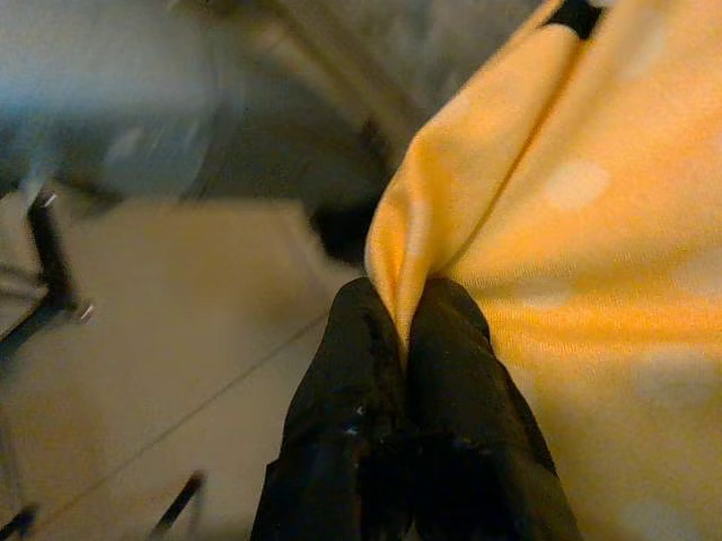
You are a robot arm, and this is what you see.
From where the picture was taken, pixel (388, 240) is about 3 inches away.
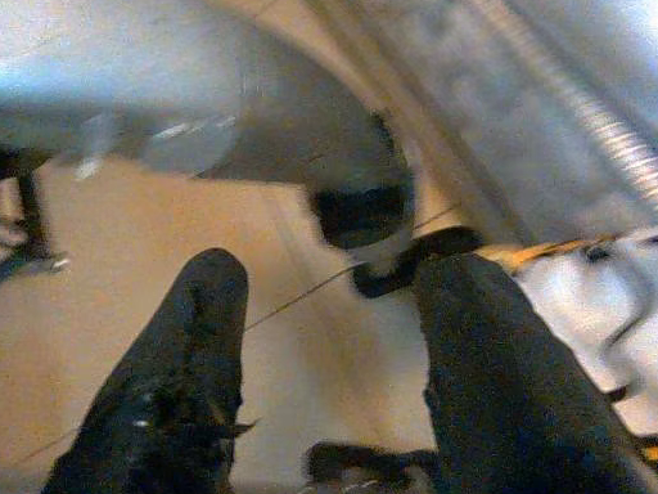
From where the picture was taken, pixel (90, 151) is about 9 inches away.
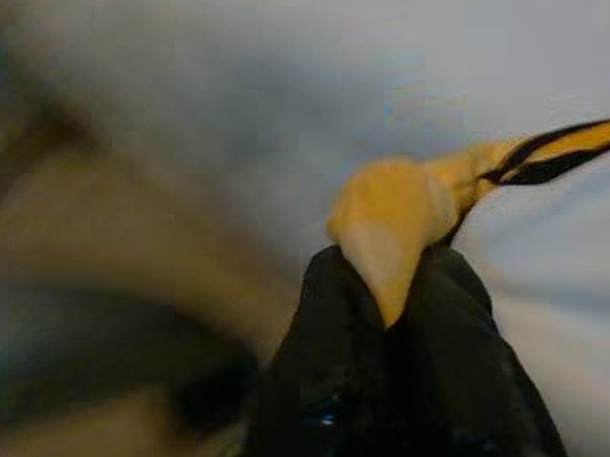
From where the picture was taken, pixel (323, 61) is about 6 inches away.
